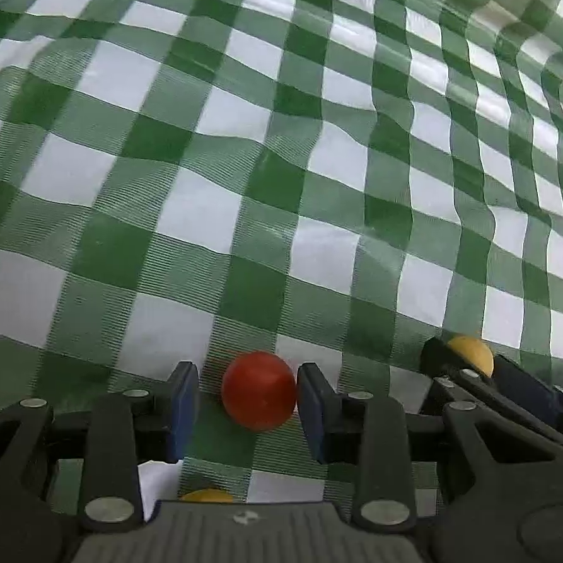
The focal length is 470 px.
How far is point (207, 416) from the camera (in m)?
0.173
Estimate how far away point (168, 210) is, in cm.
19.5
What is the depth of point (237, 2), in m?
0.267
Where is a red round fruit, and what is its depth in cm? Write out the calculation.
Position in the image: (258, 389)
Edge pixels: (258, 350), (258, 432)
Size in the image = 432 − 350 = 82 px
Actual size ≈ 2.8 cm
Depth = focal length × actual size / size in the image = 470 × 2.8 / 82 = 16.0 cm
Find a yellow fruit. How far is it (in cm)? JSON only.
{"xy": [471, 354], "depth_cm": 21.1}
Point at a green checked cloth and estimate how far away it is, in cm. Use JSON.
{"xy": [263, 155], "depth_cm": 22.3}
